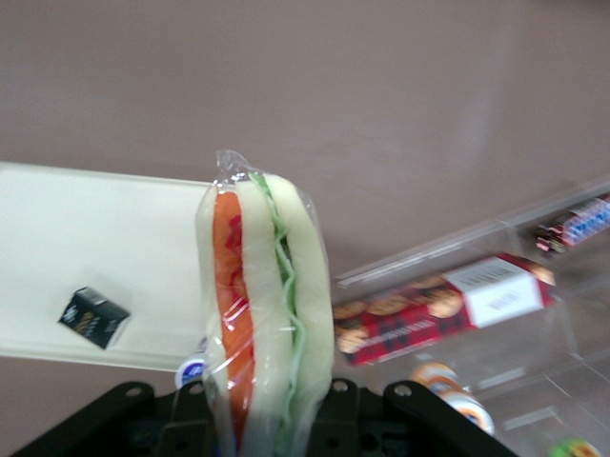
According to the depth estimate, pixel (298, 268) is 12cm from the camera.
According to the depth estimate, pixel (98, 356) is 52cm from the camera.
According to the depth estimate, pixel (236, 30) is 47cm from the camera.
